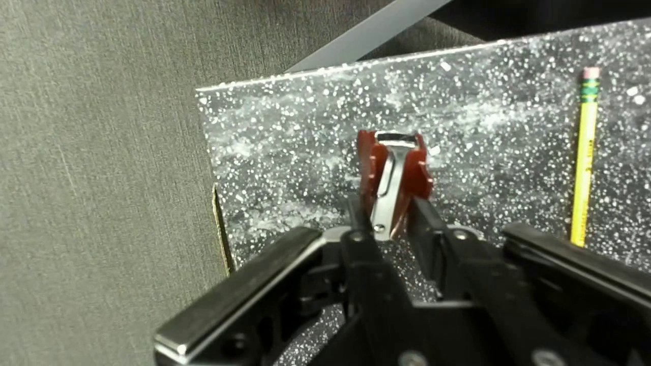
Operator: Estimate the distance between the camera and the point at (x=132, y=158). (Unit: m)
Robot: 1.047m.
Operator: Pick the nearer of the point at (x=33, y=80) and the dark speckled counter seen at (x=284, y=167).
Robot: The dark speckled counter seen at (x=284, y=167).
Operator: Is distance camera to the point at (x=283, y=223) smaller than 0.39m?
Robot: Yes.
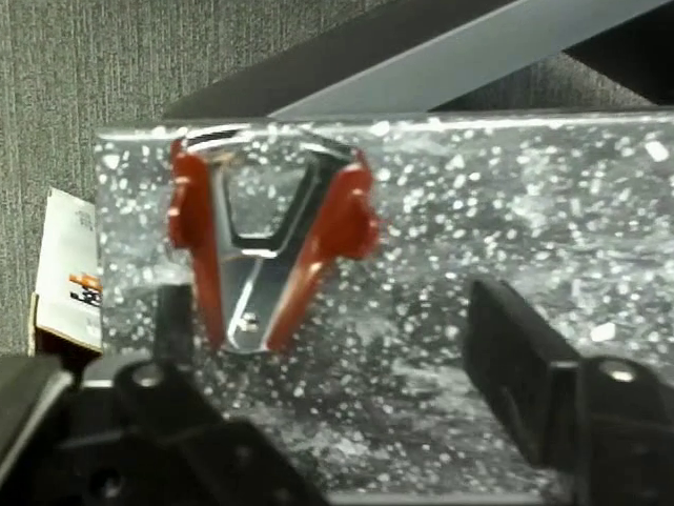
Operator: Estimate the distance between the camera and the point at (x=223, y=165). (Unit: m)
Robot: 0.190m.
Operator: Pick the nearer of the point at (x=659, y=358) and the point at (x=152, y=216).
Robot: The point at (x=152, y=216).
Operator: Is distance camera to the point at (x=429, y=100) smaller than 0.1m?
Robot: No.
